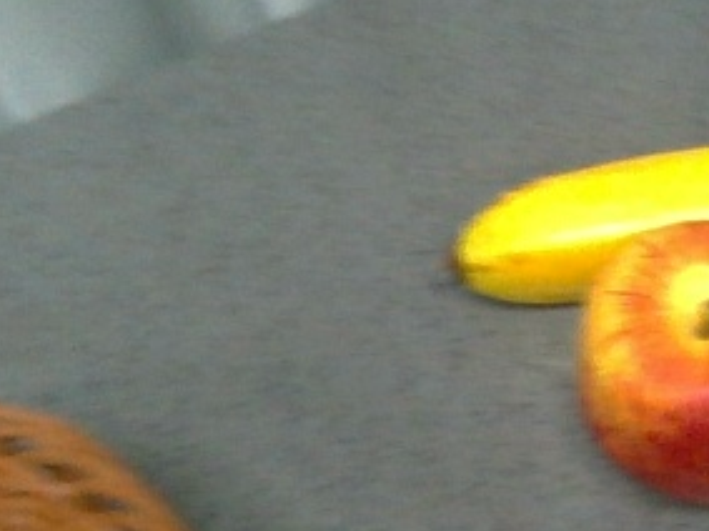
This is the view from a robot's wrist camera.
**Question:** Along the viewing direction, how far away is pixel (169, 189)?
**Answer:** about 413 millimetres

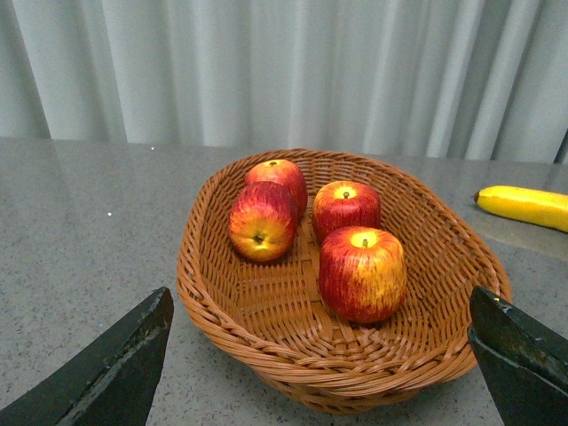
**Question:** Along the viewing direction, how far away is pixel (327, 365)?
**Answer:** about 177 millimetres

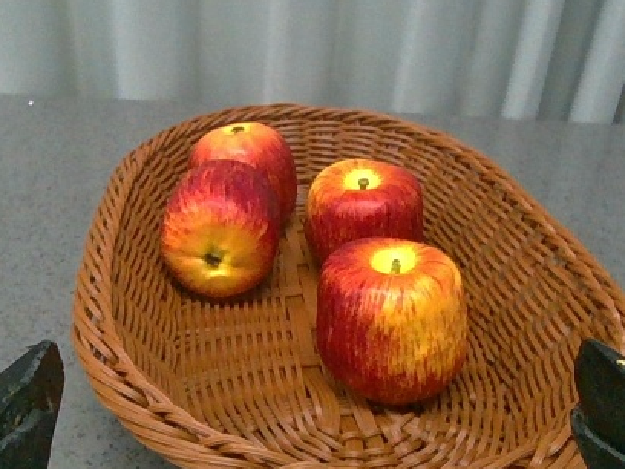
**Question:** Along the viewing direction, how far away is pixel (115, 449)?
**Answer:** about 260 millimetres

